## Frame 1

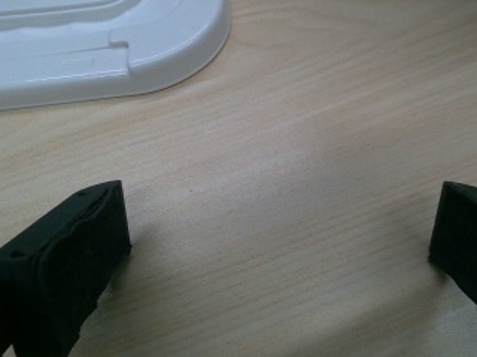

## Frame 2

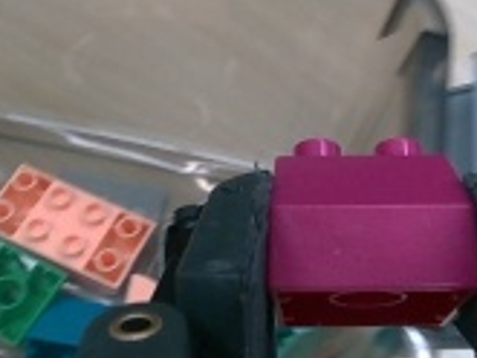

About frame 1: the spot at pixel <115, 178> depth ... 12 cm
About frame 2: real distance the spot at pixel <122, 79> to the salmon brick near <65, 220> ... 9 cm
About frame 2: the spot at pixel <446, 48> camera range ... 19 cm
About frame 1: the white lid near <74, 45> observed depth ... 13 cm
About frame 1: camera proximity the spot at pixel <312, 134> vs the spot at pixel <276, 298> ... the spot at pixel <276, 298>
